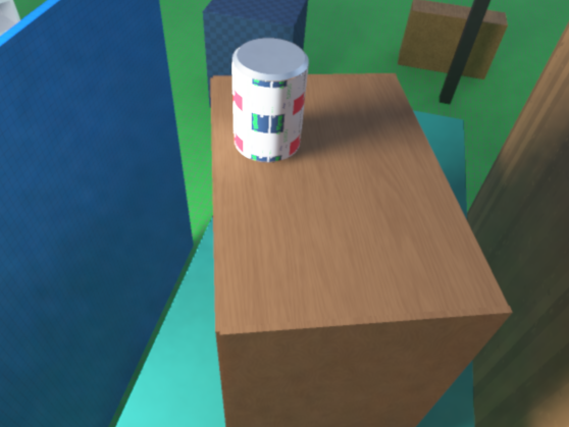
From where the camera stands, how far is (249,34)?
7.744 feet

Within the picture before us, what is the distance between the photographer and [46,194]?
969 millimetres

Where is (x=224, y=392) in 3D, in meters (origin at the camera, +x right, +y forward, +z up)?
(-0.061, 0.477, -0.182)

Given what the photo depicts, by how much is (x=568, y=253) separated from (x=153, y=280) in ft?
4.316

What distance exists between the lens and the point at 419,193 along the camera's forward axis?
1.616 feet

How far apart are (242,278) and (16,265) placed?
718 mm

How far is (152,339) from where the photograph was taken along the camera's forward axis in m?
1.799

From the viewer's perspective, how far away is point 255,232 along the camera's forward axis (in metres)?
0.444

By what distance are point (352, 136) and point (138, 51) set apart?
2.887ft

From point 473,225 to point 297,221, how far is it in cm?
117.2

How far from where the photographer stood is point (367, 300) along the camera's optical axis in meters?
0.404

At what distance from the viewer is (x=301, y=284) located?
410mm

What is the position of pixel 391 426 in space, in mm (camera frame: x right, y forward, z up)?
(140, 623, -281)

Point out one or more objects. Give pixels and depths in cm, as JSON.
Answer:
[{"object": "can", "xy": [268, 98], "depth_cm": 44.1}]

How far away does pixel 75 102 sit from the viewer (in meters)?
0.999
